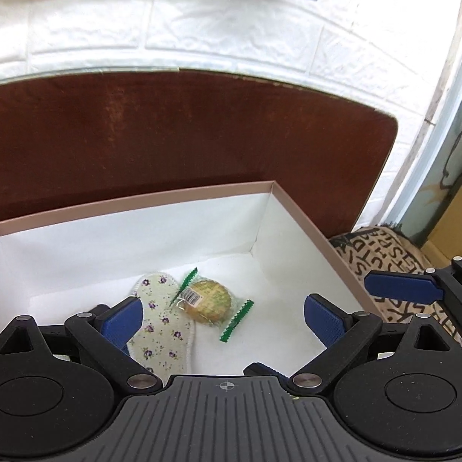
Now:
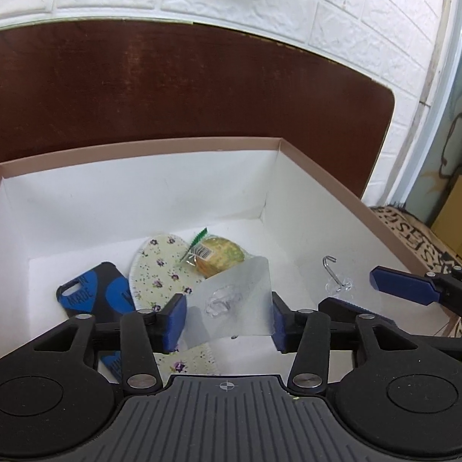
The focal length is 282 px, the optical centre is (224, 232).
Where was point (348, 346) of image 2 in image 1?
on the gripper
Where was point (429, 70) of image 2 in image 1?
[437, 87]
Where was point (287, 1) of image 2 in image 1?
[288, 27]
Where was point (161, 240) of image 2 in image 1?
[153, 279]
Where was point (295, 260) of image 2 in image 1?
[281, 299]
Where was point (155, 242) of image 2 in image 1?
[147, 282]
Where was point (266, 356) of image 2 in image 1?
hidden
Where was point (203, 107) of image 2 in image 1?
[192, 157]
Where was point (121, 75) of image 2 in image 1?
[104, 132]
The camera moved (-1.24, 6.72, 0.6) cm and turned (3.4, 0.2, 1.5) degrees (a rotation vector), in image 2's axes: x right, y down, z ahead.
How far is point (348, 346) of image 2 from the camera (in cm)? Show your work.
In image 1: it moves with the camera, so can't triangulate
Estimated depth ≈ 8.7 cm
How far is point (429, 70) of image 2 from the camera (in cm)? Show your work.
In image 1: (437, 87)
Lens distortion: too large to triangulate
Estimated depth ≈ 43.3 cm
